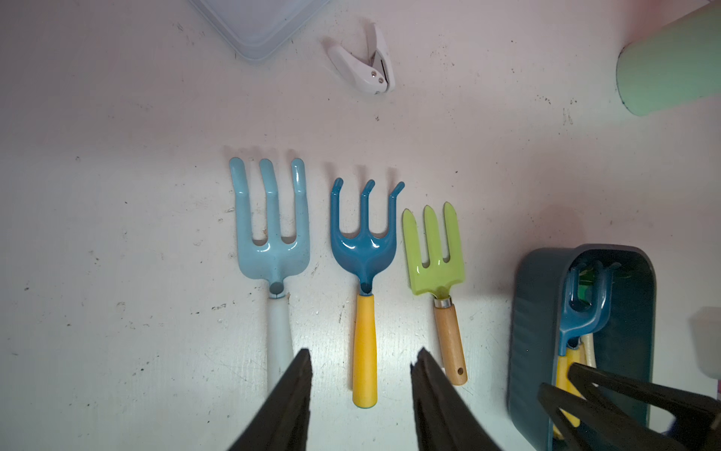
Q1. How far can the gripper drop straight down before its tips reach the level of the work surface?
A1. To bring its tips level with the work surface, the hand must descend 164mm.

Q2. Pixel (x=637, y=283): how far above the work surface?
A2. Relative to the work surface, the height of pixel (x=637, y=283) is 54mm.

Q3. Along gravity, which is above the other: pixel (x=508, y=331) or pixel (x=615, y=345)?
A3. Of pixel (x=508, y=331) and pixel (x=615, y=345), pixel (x=615, y=345) is higher.

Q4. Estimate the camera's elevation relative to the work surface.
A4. The camera is 254mm above the work surface.

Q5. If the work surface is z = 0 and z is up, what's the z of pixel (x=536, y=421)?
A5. Relative to the work surface, the height of pixel (x=536, y=421) is 50mm.

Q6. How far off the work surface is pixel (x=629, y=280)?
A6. Relative to the work surface, the height of pixel (x=629, y=280) is 47mm.

